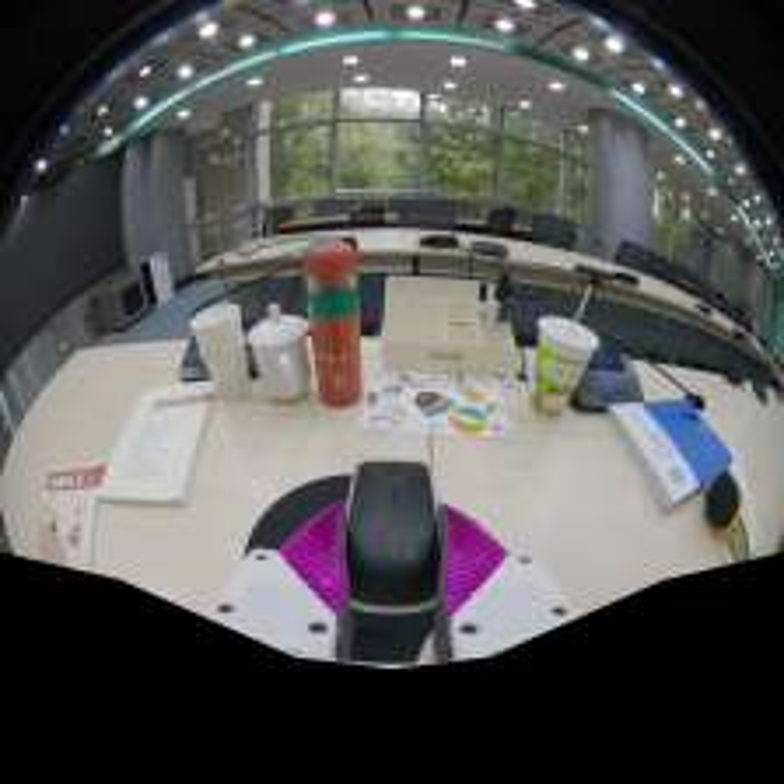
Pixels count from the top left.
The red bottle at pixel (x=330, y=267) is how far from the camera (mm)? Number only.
328
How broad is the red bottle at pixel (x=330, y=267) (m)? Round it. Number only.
0.06
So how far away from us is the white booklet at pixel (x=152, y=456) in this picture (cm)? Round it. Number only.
33
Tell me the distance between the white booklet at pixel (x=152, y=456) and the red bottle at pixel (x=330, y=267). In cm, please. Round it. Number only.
36
